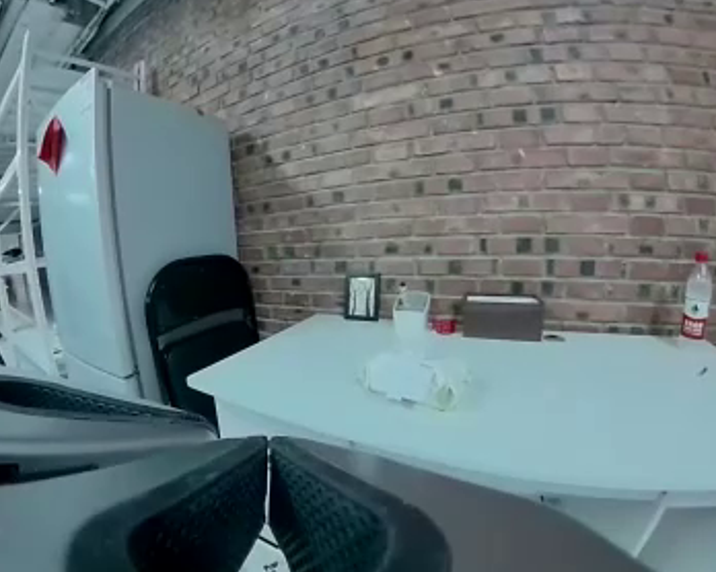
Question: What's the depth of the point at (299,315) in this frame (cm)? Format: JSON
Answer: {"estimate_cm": 113.1}

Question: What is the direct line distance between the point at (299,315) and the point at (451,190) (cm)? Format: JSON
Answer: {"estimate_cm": 66.3}

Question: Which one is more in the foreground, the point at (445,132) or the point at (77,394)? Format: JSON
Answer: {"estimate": "point at (77,394)"}

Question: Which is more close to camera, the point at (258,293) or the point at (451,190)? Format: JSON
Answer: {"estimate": "point at (451,190)"}

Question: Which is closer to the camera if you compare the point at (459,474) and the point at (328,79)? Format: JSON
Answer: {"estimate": "point at (459,474)"}

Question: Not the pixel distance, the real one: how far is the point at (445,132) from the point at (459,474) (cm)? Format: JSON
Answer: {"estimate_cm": 83.9}

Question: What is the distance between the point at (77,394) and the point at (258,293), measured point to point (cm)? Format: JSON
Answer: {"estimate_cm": 114.2}

